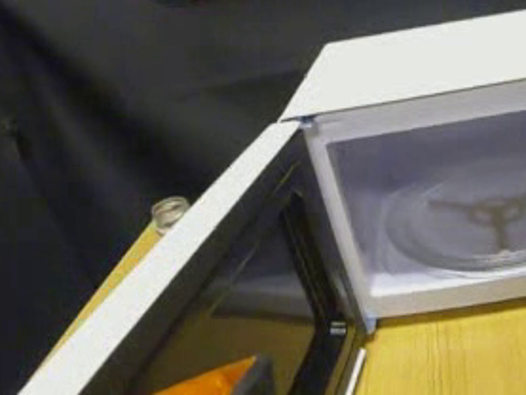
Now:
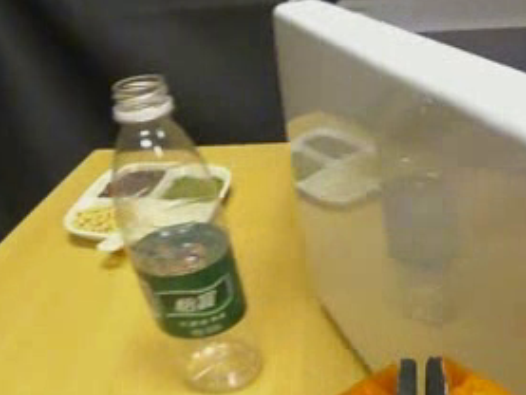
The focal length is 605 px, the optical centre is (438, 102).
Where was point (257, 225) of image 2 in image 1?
hidden
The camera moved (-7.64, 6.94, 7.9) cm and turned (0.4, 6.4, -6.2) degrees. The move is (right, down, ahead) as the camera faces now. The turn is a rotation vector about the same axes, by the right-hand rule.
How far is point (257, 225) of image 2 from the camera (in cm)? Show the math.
In image 1: hidden, so can't triangulate
Depth by eye ≈ 52.6 cm
